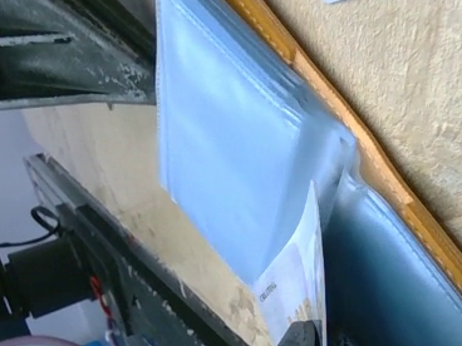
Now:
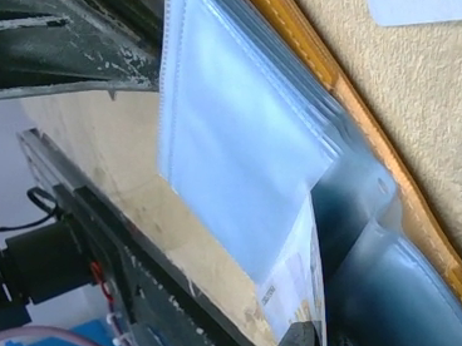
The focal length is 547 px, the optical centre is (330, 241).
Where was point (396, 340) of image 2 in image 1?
moved
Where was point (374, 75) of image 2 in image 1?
[326, 50]
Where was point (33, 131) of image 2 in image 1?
[39, 155]
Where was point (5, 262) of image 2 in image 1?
[7, 276]
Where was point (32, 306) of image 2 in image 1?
[31, 320]
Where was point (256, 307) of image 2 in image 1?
[240, 297]
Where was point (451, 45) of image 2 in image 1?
[383, 13]
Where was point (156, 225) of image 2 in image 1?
[150, 230]
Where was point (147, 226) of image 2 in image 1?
[142, 233]
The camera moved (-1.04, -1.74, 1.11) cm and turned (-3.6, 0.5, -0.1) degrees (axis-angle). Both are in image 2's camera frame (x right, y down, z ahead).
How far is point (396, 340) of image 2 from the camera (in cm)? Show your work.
In image 1: it moved, so can't triangulate
Depth by eye ≈ 12.0 cm
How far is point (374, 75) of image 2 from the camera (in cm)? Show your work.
In image 1: (326, 50)
Lens distortion: small
Corrected for the turn = (326, 50) rotated by (3.6, -0.5, 0.1) degrees = (321, 10)
Shift in y = 10 - 75 = -65 px
Pixels from centre = 10 - 241 = -231 px
Depth = (focal length · move down - pixels from centre · move ahead) / shift = (547 · (-1.74) - (-231) · 1.11) / (-65) = (-951.78 - (-256.41)) / (-65) = -695.37 / (-65) = 10.7 cm
